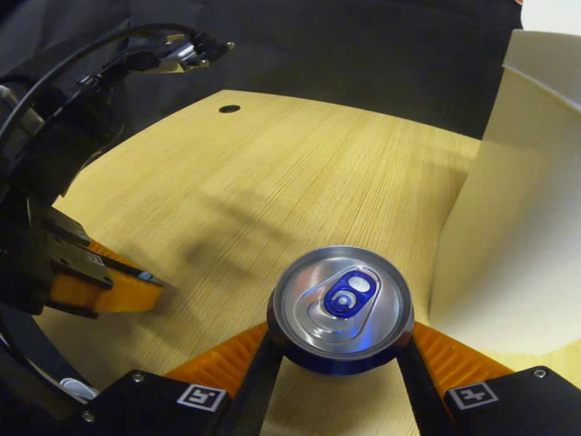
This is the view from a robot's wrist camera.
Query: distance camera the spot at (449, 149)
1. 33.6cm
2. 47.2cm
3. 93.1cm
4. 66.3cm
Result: 2
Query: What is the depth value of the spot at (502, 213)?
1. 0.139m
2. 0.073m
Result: 1
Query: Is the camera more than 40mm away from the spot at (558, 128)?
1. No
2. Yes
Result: 2
